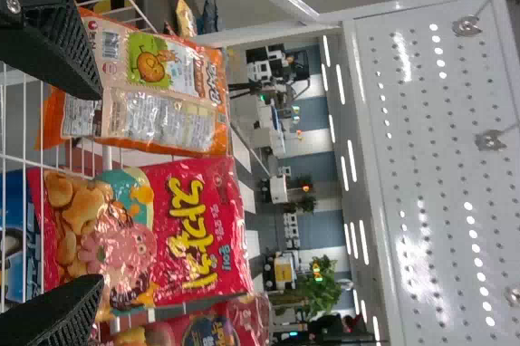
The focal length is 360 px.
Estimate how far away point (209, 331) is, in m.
0.40
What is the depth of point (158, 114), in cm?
42.0
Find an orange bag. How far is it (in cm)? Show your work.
Position in the image: (164, 103)
Edges: (134, 148), (140, 32)
Apparent size = sqrt((140 - 134)**2 + (148 - 32)**2) = 116 px
True size ~ 13.4 cm
Depth = focal length * true size / apparent size = 360 * 13.4 / 116 = 41.6 cm
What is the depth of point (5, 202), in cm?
42.6
